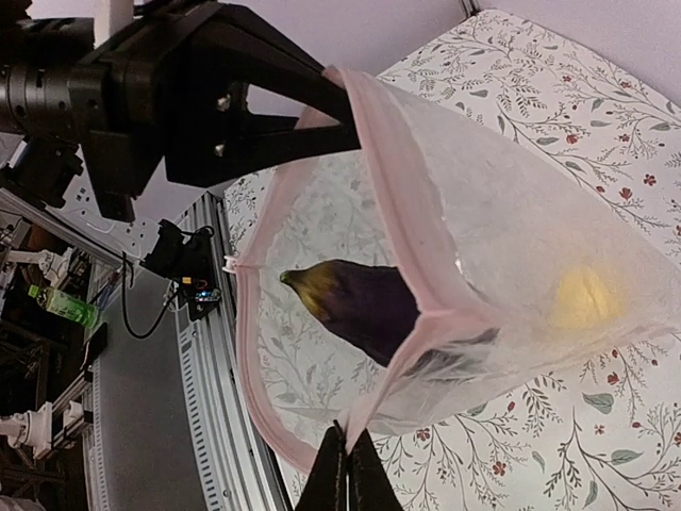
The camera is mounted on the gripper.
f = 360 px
depth check: the point at <150, 314> beyond the point at <279, 195>? (yes/no)
Answer: yes
How far into the scene is the point at <362, 67>, counting from the camera (inches)? Leave out the unit.
Answer: 27.4
Estimate how far from the lens the point at <85, 265> is. Report lengths in inches. Leave out the unit.
Answer: 45.2
Is the distance from the camera to the point at <123, 479> smaller than the distance from the camera to the point at <642, 325>? (yes/no)
Answer: no
How much distance lies between the point at <225, 232> and the point at <85, 265>, point to point (inches)? Leave out the unit.
Answer: 35.2
What depth does the camera see the point at <225, 232> at (inches)? Leave out the unit.
Answer: 26.6
